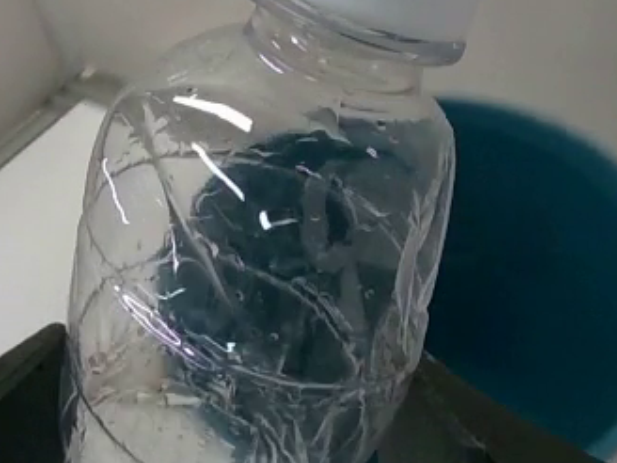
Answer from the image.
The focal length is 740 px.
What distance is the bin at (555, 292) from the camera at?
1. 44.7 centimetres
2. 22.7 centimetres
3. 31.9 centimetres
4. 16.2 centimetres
1. 44.7 centimetres
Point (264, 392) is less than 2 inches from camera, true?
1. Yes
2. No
2. No
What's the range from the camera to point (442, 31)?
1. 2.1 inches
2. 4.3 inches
2. 4.3 inches
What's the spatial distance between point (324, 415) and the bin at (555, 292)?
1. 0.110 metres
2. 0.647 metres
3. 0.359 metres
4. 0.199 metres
3. 0.359 metres
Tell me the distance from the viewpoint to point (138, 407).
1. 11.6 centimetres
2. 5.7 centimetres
1. 11.6 centimetres
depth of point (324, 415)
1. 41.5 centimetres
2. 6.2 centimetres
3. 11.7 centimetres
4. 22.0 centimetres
3. 11.7 centimetres
